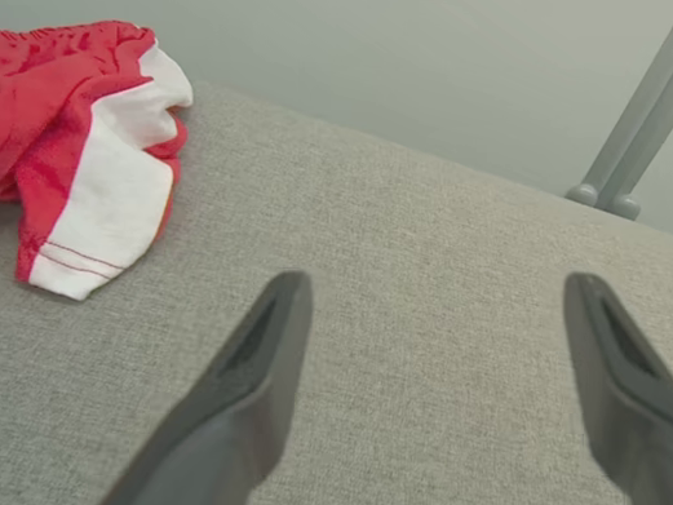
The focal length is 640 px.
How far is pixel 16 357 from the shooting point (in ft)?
0.757

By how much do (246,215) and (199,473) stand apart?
0.834 ft

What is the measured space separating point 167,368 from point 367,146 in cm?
23.9

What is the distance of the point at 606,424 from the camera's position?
0.081 metres

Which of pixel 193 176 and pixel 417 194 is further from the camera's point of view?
pixel 417 194

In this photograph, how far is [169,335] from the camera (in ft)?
0.826

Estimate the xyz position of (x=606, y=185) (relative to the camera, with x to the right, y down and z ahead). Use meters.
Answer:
(0.342, -0.087, 0.771)

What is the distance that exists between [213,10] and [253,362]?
0.684m

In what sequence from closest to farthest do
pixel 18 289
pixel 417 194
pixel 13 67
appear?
pixel 18 289 < pixel 13 67 < pixel 417 194

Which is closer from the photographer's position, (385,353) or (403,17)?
(385,353)

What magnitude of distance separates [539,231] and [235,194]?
0.187 m

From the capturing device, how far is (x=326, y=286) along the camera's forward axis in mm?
292

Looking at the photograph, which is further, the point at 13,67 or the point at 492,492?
the point at 13,67

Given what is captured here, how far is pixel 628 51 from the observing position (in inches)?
26.22

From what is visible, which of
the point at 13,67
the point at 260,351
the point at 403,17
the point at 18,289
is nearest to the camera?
the point at 260,351

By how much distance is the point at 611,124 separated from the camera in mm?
720

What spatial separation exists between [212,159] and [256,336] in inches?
10.63

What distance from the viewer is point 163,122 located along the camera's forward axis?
31.1cm

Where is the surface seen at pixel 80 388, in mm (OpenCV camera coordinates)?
(-87, 46, 227)

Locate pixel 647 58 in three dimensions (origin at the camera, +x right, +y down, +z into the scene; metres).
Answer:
(0.346, -0.218, 0.668)

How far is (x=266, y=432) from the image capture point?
3.30 inches

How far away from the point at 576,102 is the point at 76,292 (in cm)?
62.3

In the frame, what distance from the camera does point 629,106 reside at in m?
0.704
